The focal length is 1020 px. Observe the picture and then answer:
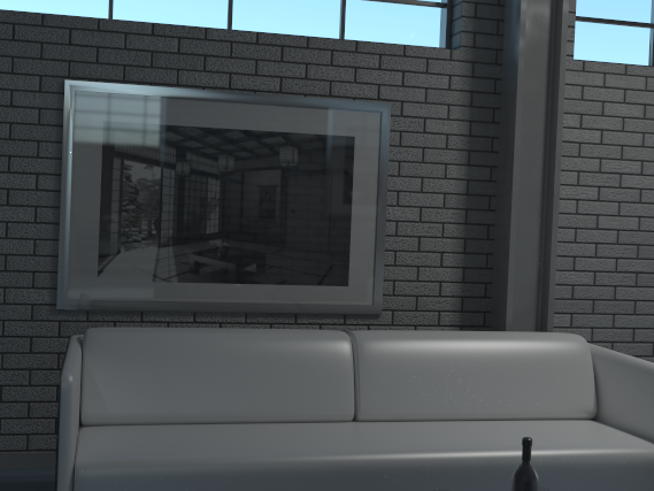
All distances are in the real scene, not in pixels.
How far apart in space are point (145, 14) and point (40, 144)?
797 millimetres

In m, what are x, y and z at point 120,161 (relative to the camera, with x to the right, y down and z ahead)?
(-0.92, -0.38, 4.60)

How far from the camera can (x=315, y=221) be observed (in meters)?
4.80

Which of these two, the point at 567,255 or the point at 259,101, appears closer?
the point at 259,101

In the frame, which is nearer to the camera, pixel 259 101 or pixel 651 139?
pixel 259 101

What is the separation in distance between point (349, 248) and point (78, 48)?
1522 millimetres

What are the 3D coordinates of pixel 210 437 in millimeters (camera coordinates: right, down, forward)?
(-411, 682, 3656)

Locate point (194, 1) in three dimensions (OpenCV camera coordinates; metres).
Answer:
(-0.62, -1.15, 4.84)

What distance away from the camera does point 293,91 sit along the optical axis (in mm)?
4760

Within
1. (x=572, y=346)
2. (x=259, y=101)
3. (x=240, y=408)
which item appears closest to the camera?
(x=240, y=408)

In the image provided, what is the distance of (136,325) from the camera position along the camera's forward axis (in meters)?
4.66

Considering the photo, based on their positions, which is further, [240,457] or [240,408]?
[240,408]

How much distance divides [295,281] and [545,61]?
157 centimetres

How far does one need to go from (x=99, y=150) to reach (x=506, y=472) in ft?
7.46

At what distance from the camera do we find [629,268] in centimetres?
517

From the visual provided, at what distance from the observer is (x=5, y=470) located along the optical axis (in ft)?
14.9

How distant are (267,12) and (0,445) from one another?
7.65ft

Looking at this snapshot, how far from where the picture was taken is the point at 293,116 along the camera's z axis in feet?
15.6

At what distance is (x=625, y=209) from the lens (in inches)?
203

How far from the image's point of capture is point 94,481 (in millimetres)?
3290

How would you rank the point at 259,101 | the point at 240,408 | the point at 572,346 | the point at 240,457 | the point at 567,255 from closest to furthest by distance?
the point at 240,457
the point at 240,408
the point at 572,346
the point at 259,101
the point at 567,255

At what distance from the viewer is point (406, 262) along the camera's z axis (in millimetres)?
4914

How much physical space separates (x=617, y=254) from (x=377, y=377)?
1.73 metres
